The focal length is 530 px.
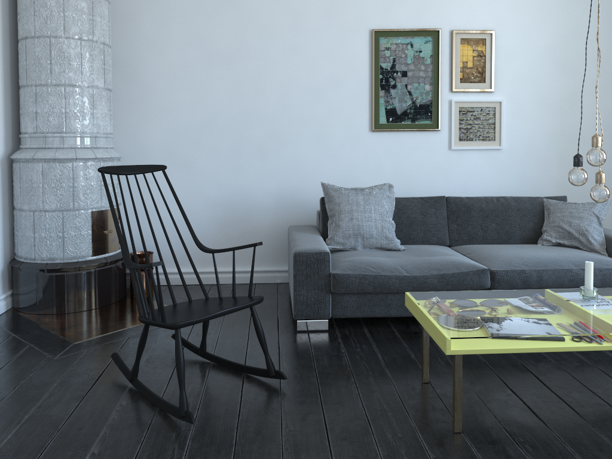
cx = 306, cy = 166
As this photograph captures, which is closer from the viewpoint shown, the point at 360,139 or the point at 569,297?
the point at 360,139

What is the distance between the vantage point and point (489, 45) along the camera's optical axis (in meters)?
4.27

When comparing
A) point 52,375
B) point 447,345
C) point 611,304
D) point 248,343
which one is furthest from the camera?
point 611,304

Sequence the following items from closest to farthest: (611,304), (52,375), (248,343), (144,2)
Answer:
(52,375) → (248,343) → (144,2) → (611,304)

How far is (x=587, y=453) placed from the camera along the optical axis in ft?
6.18

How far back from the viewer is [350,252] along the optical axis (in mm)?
3500

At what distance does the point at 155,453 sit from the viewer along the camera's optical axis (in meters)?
1.89

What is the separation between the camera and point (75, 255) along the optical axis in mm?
3496

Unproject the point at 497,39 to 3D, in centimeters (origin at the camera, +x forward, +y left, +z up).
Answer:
(428, -156, 103)

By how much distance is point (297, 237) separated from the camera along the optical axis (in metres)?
3.52

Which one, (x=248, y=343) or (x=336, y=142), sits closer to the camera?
(x=248, y=343)

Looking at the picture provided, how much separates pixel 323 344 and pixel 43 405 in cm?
139

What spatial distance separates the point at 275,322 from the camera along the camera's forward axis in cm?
329

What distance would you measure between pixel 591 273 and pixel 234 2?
10.2 feet

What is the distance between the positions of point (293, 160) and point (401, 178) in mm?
897

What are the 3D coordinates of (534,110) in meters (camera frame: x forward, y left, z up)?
(4.32, -1.87, 0.46)

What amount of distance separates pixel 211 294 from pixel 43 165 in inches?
57.9

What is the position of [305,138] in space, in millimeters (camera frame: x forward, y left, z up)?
(4213, 2, 223)

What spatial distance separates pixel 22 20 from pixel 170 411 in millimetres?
2746

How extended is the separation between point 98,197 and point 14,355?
1139 mm

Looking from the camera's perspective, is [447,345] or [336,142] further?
[336,142]

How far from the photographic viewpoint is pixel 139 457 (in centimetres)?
187

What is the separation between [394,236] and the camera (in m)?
3.56
